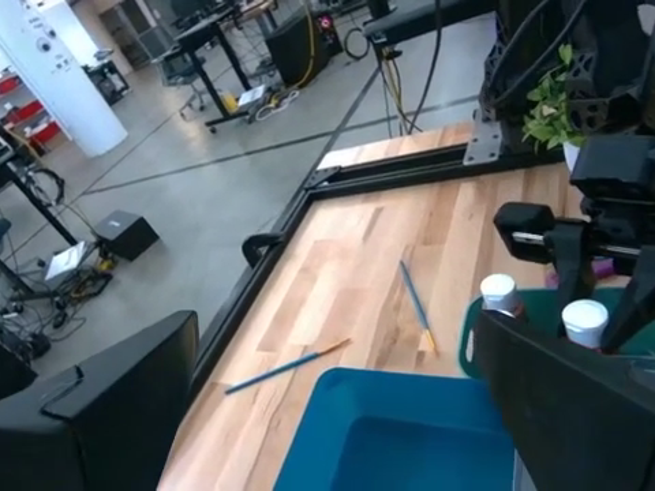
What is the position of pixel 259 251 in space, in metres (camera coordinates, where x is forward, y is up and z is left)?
(0.750, -0.011, 0.116)

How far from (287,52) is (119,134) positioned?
2.19 meters

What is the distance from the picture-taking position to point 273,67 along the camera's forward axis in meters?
4.99

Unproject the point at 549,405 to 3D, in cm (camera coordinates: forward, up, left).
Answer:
(8.3, -2.9, -4.0)

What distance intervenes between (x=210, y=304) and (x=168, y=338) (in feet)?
7.56

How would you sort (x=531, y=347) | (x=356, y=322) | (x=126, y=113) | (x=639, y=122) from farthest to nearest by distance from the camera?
(x=126, y=113)
(x=356, y=322)
(x=639, y=122)
(x=531, y=347)

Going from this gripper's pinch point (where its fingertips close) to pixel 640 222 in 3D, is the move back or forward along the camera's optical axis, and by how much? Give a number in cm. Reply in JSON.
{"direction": "forward", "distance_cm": 21.1}

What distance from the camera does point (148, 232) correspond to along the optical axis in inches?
124.45

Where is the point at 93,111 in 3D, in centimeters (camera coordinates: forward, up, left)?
(478.3, 150.9, 262.5)

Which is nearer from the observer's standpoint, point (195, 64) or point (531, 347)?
point (531, 347)

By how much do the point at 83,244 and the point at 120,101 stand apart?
337.4 cm

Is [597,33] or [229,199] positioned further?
[229,199]

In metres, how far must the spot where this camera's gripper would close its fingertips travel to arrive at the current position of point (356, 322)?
0.45

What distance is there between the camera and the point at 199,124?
16.772 feet

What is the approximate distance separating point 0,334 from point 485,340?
3135 mm

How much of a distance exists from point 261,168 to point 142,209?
118.5cm

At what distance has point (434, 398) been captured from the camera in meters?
0.39

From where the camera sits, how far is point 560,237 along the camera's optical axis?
346mm

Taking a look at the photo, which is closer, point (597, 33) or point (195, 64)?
point (597, 33)

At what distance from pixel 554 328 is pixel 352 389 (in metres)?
0.19

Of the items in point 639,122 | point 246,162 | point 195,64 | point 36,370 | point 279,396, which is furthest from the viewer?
point 195,64

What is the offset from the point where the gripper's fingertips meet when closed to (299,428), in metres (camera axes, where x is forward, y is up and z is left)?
(0.271, -0.139, 0.027)

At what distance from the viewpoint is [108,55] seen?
17.226ft

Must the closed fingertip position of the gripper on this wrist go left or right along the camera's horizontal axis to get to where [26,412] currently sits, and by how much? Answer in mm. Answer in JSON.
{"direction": "left", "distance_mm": 44}

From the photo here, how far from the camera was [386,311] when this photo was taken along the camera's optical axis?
0.54 metres

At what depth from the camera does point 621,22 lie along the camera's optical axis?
1.207ft

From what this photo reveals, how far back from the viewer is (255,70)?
5197 millimetres
